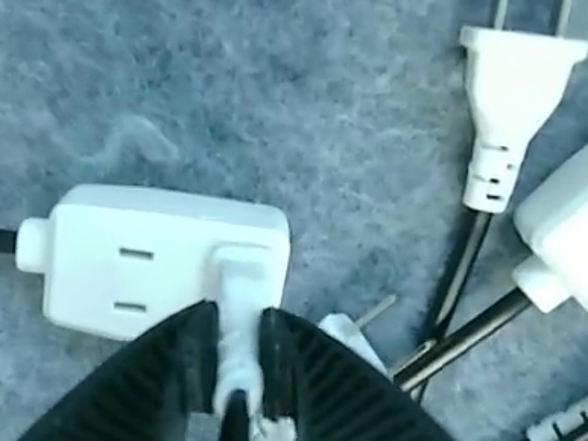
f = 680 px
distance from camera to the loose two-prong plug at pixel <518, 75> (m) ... 0.128
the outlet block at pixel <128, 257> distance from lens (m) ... 0.129
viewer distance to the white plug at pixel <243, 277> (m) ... 0.131
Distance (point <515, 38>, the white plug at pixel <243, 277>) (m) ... 0.067
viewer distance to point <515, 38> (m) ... 0.126
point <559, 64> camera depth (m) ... 0.125
